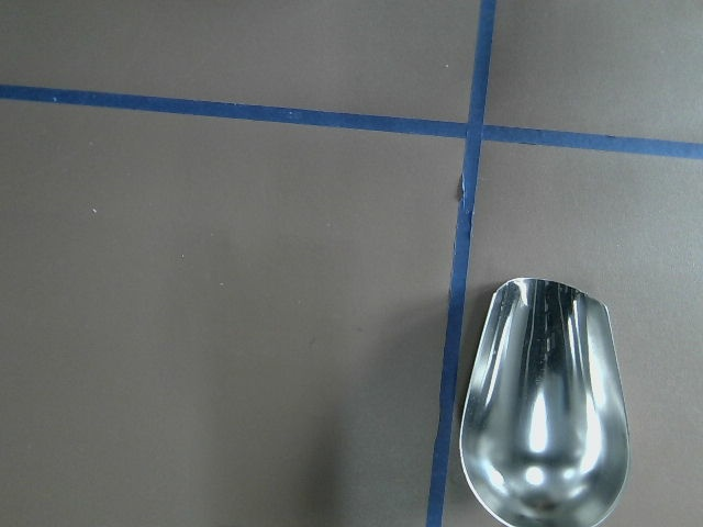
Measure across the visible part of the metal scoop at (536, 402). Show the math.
Actual span ≈ 9.6 cm
Edges: (465, 402), (623, 402)
Apparent span = 623 - 465 = 158 px
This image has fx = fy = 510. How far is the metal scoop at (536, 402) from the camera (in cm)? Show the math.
Depth = focal length × actual span / apparent span = 510 × 9.6 / 158 = 31.0 cm
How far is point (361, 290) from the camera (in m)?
0.339
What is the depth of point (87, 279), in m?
0.347
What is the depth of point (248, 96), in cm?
34.2
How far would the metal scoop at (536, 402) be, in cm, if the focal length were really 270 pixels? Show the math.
Depth = focal length × actual span / apparent span = 270 × 9.6 / 158 = 16.4 cm
